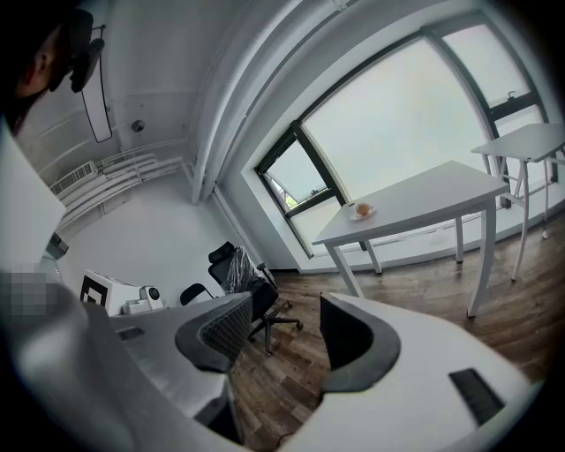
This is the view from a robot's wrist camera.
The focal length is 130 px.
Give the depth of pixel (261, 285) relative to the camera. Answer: 1.275 m
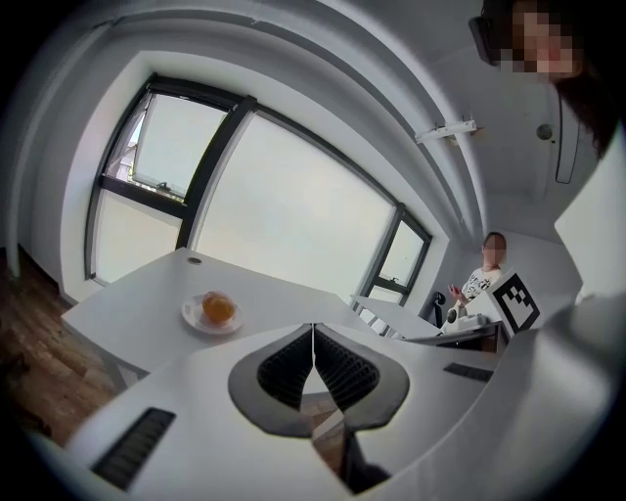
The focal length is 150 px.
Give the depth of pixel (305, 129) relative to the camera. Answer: 0.913 m
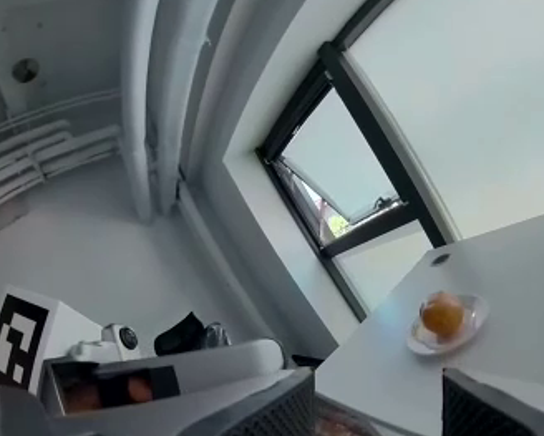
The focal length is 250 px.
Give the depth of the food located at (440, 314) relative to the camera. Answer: 0.288 m
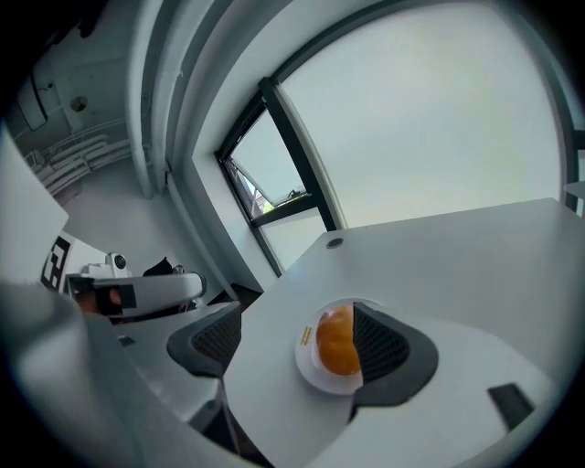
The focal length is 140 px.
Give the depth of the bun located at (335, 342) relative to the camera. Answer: 0.128 m
